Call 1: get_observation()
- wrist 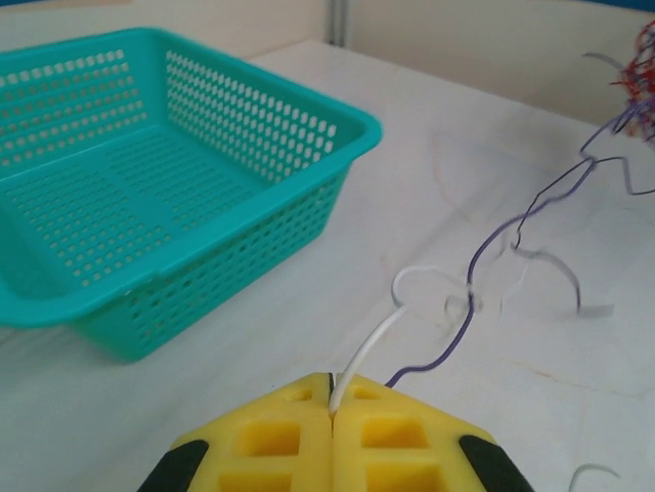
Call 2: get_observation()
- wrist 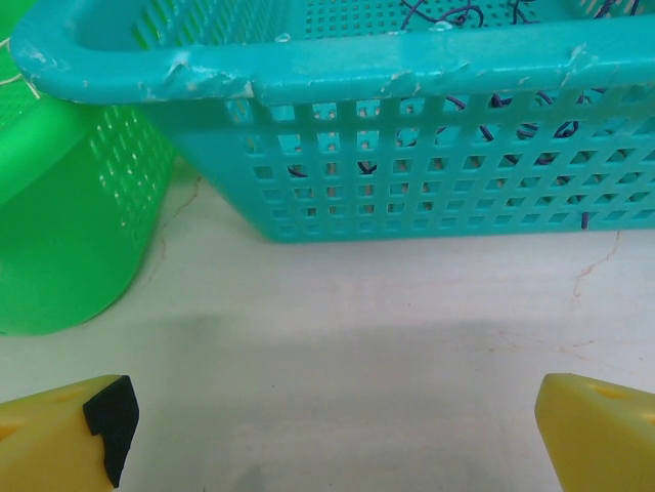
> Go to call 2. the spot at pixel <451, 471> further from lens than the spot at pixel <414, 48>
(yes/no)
Yes
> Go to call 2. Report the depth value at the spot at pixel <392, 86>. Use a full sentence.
The distance between the lens and the spot at pixel <392, 86> is 7.4 centimeters.
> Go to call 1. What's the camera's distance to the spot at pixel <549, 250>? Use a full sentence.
From the lens, the spot at pixel <549, 250> is about 35.9 centimeters away.
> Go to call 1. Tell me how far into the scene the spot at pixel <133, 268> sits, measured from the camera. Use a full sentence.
In camera coordinates, the spot at pixel <133, 268> has a depth of 18.5 centimeters.
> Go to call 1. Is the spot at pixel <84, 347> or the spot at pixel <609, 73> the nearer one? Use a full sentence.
Looking at the spot at pixel <84, 347> and the spot at pixel <609, 73>, what sits nearer the lens is the spot at pixel <84, 347>.
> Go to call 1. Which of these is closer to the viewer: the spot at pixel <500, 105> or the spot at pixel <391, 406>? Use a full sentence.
From the camera's viewpoint, the closer of the spot at pixel <500, 105> and the spot at pixel <391, 406> is the spot at pixel <391, 406>.
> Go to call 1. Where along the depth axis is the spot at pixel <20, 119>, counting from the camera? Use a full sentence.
The spot at pixel <20, 119> has a depth from the camera of 39.2 centimeters.
